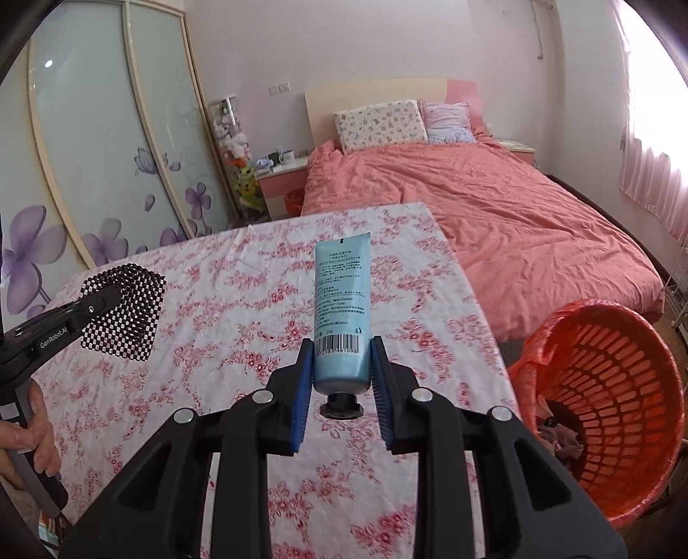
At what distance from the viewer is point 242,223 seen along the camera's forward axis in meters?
2.26

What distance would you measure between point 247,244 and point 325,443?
34.3 centimetres

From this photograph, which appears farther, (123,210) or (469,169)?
(469,169)

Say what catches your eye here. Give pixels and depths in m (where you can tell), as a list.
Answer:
- light blue tube (342, 301): 0.124 m
- bed (494, 202): 0.955 m
- orange basket (610, 404)
- table (241, 275): 0.358 m

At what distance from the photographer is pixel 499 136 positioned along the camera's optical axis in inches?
76.49

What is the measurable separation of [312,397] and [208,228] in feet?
6.52

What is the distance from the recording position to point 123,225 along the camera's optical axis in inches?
38.90

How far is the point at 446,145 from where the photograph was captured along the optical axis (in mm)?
1642

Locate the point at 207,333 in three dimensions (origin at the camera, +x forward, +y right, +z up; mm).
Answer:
(281, -160, -62)

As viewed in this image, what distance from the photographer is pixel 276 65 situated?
1.56 metres

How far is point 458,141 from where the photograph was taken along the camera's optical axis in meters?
1.69

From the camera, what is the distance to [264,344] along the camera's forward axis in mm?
258

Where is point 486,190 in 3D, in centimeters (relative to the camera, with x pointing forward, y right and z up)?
(105.7, 66.7, 42.1)

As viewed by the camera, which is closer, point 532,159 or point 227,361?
point 227,361

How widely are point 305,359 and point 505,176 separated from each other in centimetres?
149.1

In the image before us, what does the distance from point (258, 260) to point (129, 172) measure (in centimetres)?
133.8

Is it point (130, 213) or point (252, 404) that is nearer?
point (252, 404)

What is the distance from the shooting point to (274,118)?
1.85m
